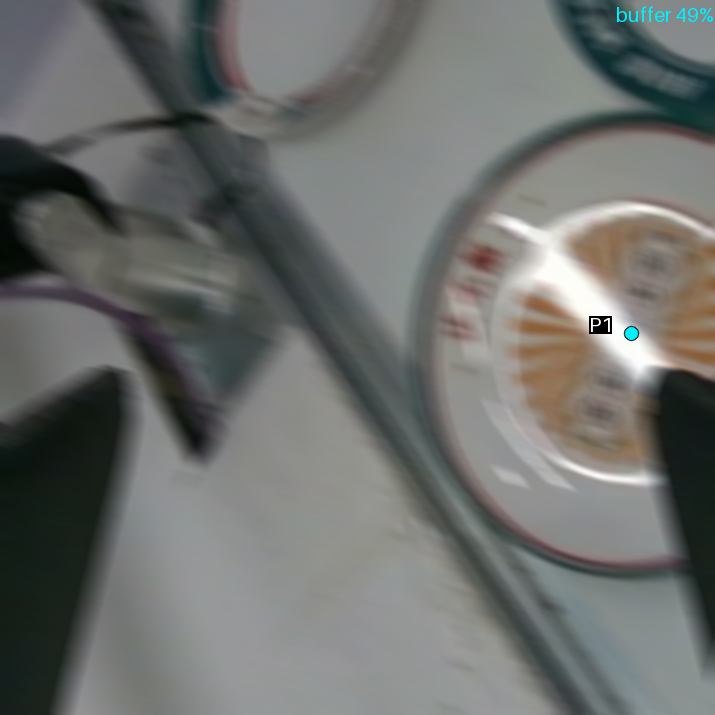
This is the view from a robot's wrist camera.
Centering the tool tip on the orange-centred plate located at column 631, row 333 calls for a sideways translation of 0.107 m right.
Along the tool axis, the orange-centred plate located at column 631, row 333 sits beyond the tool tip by 0.147 m.
